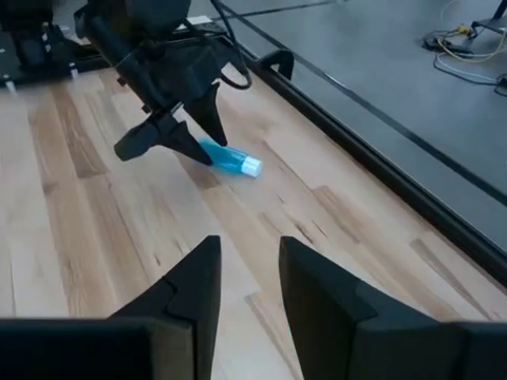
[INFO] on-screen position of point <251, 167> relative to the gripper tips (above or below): Above
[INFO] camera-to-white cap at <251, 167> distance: 443 millimeters
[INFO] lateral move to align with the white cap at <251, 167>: Right 33 millimeters
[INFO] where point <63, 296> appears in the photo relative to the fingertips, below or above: Below
